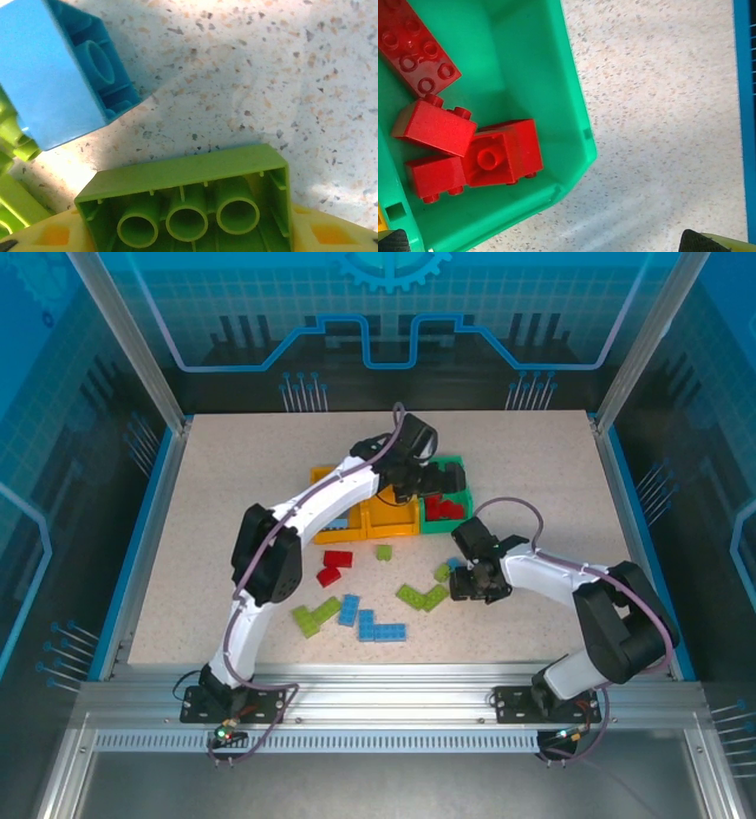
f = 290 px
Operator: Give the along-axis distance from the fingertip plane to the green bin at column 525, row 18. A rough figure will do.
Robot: Around 5 inches.
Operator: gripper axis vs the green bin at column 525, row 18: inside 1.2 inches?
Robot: No.
